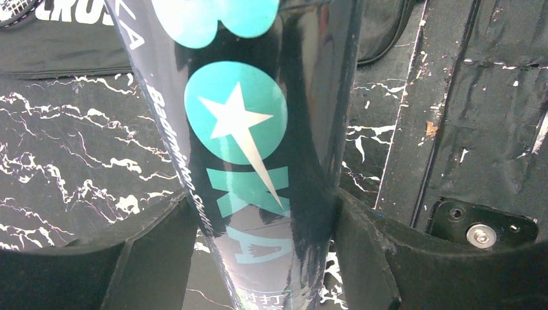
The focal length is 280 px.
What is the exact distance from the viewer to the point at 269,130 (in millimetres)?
75

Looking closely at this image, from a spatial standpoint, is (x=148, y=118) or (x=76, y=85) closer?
(x=148, y=118)

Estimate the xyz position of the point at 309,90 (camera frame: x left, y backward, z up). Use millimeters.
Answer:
(-10, -70, 17)

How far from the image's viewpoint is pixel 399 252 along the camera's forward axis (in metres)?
0.066

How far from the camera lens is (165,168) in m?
0.337

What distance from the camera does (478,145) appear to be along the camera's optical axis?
0.226 m

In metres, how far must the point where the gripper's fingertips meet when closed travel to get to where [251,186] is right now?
0.062

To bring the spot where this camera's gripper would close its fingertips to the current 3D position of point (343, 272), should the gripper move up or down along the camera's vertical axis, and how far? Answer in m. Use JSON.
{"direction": "down", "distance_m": 0.028}

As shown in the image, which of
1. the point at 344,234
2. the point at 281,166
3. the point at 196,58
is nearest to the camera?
the point at 196,58

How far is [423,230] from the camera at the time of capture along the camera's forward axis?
249 mm

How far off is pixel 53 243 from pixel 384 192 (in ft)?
1.590

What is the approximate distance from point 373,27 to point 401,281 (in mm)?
213

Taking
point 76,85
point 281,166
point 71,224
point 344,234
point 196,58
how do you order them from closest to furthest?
point 196,58, point 281,166, point 344,234, point 76,85, point 71,224

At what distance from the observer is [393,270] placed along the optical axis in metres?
0.067

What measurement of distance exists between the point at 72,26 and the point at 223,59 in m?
0.409

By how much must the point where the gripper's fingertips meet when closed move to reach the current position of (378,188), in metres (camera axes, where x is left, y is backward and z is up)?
(-0.102, -0.105, -0.010)

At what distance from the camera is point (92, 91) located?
0.365 m

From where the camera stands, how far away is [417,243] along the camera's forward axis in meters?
0.073

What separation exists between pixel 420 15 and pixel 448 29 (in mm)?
25

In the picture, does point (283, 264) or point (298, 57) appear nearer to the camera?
point (298, 57)

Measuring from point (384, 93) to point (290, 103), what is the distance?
0.201 meters

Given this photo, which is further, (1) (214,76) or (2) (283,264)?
(2) (283,264)

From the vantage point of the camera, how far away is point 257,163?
0.269 feet

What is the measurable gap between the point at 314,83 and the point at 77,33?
40.9cm

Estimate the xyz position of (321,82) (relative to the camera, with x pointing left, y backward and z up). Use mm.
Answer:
(-13, -70, 19)

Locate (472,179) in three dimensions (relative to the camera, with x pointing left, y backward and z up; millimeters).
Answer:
(-169, -230, -18)

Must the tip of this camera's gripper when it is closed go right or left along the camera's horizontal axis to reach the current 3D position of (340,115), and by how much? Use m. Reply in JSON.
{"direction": "right", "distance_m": 0.024}
